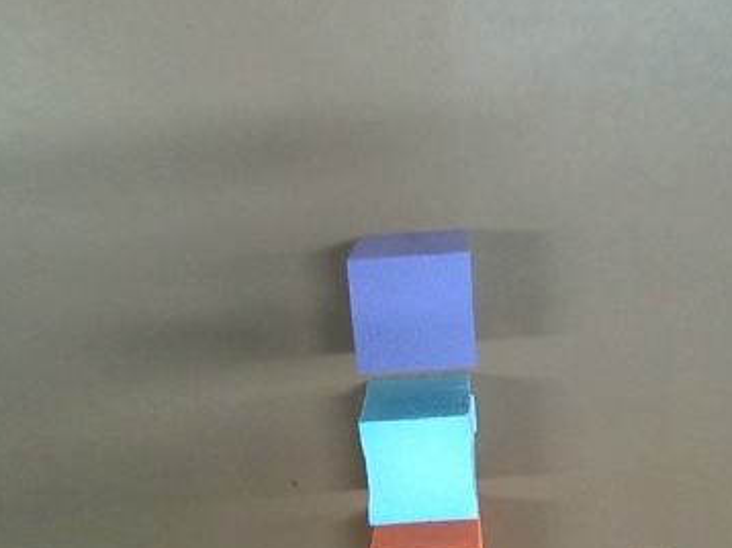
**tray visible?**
No

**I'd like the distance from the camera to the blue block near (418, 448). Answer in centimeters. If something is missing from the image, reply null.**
41.7

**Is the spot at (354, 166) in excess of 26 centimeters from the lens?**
Yes

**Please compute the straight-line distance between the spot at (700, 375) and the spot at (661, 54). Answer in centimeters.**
18.4

